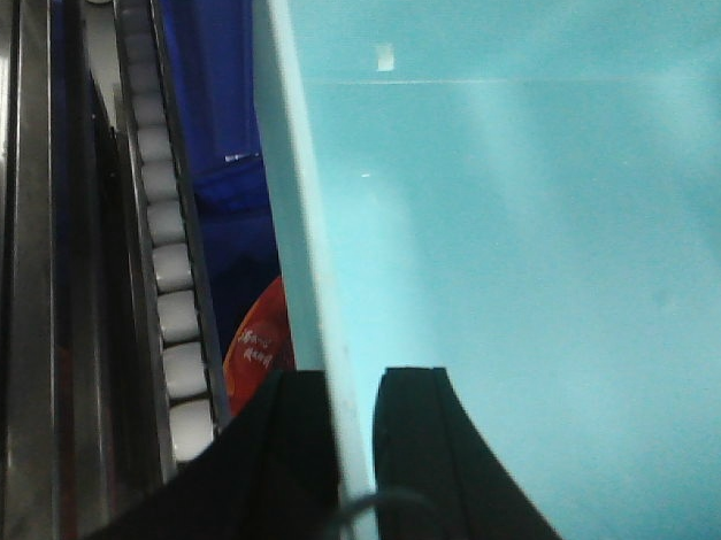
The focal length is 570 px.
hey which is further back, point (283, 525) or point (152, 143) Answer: point (152, 143)
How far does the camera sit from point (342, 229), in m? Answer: 0.223 m
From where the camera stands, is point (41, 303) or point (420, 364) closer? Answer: point (420, 364)
